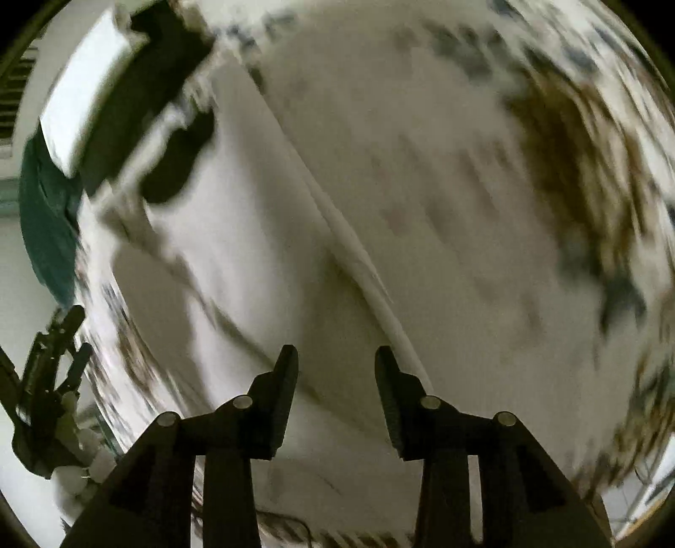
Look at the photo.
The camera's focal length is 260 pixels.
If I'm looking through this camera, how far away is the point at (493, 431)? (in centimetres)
Close to 6.0 cm.

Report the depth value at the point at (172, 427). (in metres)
0.058 m or so.

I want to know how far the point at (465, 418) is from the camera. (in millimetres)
Its depth is about 67 mm.

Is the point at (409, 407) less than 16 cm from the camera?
yep

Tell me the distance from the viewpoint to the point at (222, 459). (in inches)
It's roughly 2.0 in from the lens.

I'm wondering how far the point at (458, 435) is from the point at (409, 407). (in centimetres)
The distance is about 1.9 cm.

